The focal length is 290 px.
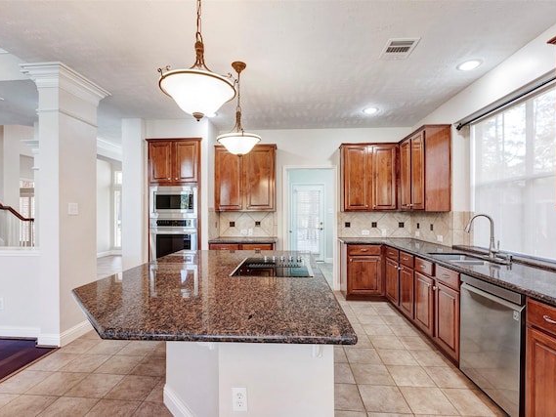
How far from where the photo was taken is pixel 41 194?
8.87ft

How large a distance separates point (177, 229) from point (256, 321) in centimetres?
336

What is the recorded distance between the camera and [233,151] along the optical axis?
2.72m

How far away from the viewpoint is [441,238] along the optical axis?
147 inches

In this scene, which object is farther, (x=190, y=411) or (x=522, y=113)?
(x=522, y=113)

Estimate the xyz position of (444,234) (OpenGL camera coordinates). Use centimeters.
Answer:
(208, -33, -366)

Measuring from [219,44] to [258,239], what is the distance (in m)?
2.71

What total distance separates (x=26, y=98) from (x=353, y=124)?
4374mm

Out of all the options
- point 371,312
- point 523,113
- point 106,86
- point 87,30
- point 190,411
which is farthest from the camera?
point 371,312

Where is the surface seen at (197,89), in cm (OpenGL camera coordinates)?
(-42, 63, -149)

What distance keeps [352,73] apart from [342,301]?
9.98 ft

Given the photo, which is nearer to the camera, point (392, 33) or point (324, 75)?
point (392, 33)

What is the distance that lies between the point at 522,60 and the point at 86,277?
4.62 meters

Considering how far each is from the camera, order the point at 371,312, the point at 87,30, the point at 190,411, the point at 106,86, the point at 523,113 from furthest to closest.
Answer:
the point at 371,312 > the point at 106,86 > the point at 523,113 > the point at 87,30 > the point at 190,411

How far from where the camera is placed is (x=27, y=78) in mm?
2816

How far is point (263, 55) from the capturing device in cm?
248

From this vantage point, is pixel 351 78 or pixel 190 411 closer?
pixel 190 411

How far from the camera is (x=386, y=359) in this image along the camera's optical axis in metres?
2.57

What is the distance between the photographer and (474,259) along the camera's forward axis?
2.81m

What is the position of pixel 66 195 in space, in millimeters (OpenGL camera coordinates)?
(-2119, 127, -2809)

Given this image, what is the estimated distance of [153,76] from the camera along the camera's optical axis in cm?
286

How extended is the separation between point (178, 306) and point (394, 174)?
397 cm

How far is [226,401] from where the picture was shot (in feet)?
3.98
